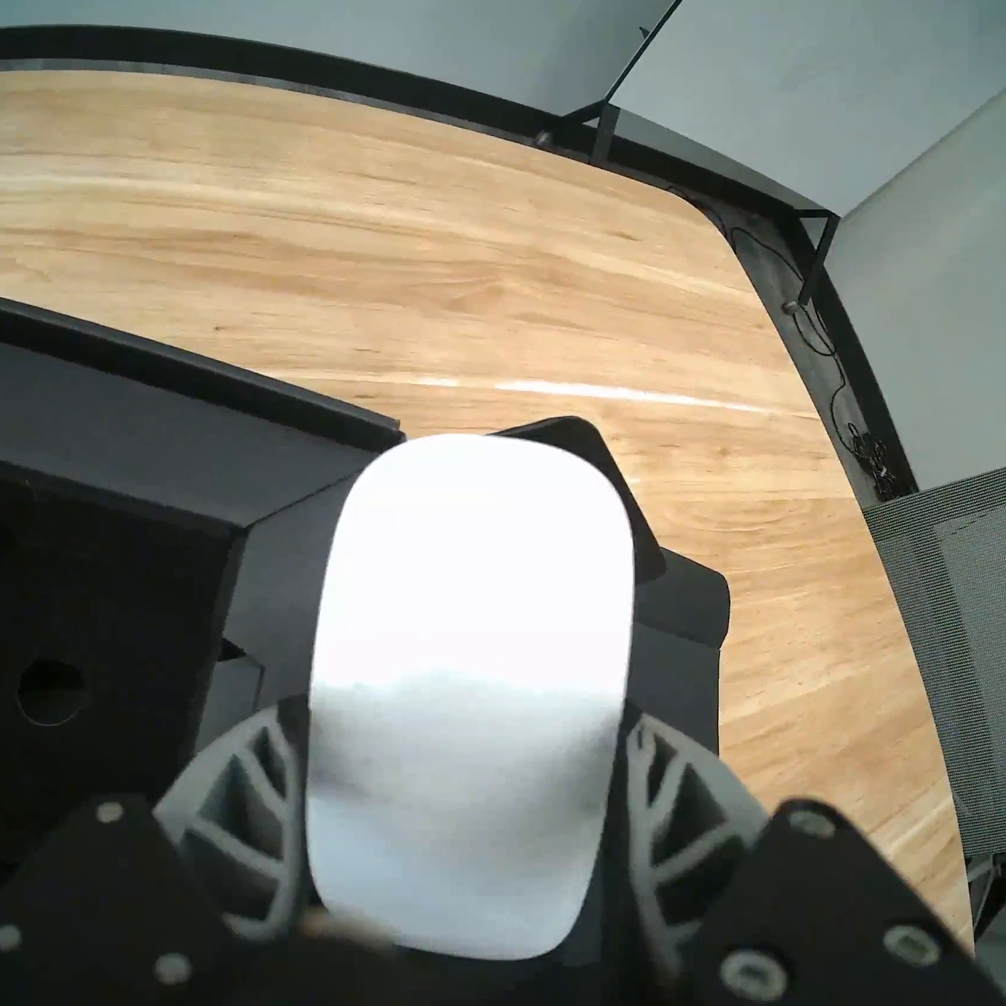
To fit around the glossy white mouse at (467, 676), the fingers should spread 6 cm.
